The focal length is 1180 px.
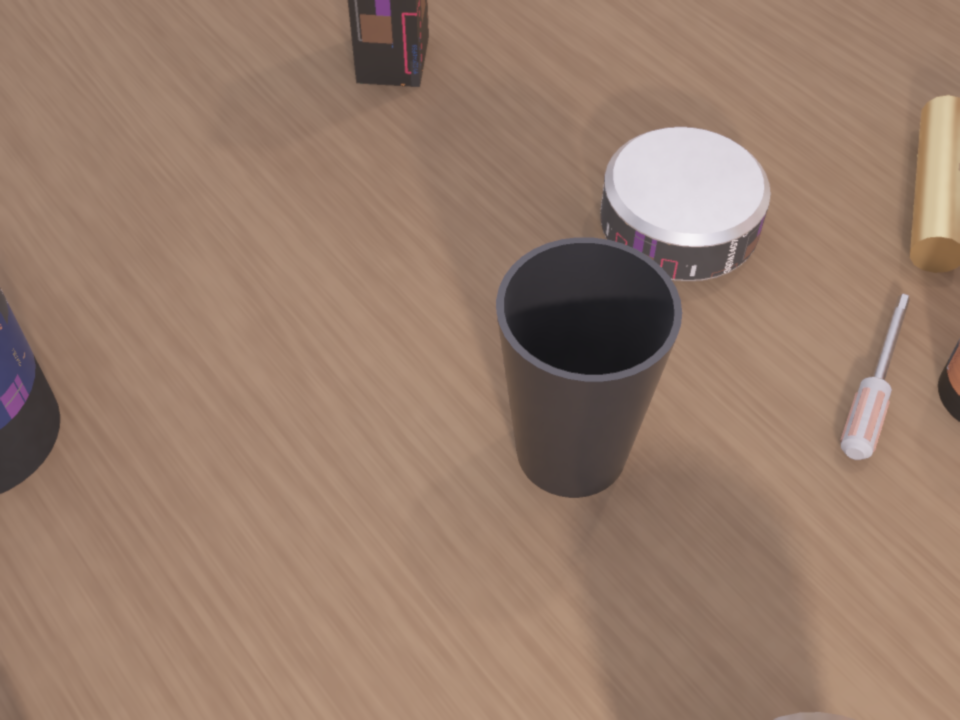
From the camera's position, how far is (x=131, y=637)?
0.493m

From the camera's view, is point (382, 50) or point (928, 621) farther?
point (382, 50)

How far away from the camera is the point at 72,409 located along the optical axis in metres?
0.561

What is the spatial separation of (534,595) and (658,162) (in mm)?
240

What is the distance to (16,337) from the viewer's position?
503mm

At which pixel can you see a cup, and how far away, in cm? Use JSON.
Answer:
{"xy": [585, 333], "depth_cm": 52.2}

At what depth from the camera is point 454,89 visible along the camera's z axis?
2.291 feet

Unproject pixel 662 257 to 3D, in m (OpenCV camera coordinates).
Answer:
(0.092, -0.052, 0.594)

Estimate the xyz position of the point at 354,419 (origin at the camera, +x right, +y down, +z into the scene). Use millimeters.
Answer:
(-59, 28, 558)

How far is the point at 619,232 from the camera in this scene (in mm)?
603

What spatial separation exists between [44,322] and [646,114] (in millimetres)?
352

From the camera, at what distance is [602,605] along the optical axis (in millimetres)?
502

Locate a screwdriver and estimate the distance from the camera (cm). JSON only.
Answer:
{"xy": [873, 395], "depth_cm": 54.9}

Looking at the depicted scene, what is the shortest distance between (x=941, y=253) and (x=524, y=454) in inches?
9.82

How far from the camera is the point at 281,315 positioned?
0.596 metres

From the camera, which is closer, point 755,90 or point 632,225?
point 632,225

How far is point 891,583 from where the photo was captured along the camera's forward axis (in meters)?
0.508

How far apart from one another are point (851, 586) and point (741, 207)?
19.6cm

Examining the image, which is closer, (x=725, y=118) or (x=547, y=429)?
(x=547, y=429)
